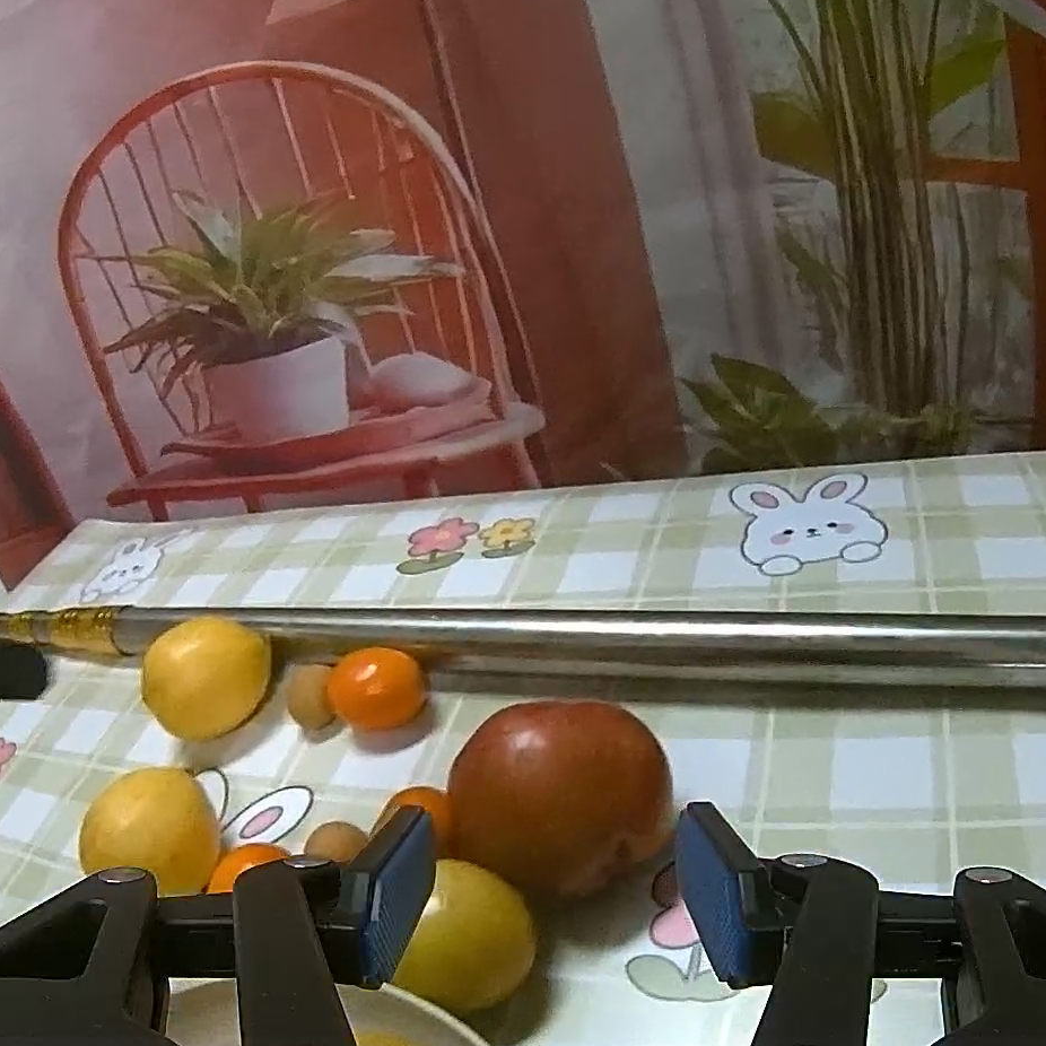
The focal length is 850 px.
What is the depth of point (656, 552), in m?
0.415
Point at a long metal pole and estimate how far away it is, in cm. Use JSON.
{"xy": [735, 647], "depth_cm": 31.1}
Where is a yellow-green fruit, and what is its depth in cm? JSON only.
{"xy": [208, 669], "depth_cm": 35.8}
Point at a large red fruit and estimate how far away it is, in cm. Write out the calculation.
Pixel: (559, 791)
Edge pixels: (450, 798), (671, 798)
Span in pixels = 671 - 450 = 221 px
Real span: about 6.8 cm
Depth = focal length * real span / span in pixels = 850 * 6.8 / 221 = 26.2 cm
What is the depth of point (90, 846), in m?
0.275
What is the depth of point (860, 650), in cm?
29.3
